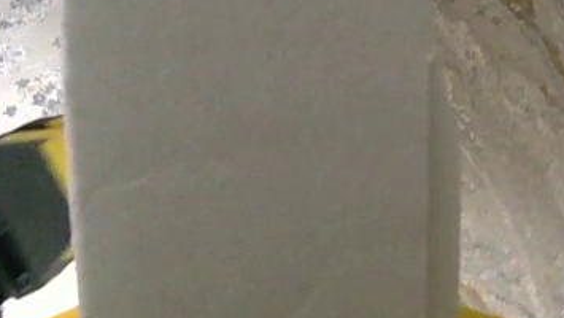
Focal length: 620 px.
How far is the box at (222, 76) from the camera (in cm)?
5.2
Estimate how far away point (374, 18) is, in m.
0.052
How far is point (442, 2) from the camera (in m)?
0.139
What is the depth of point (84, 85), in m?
0.052
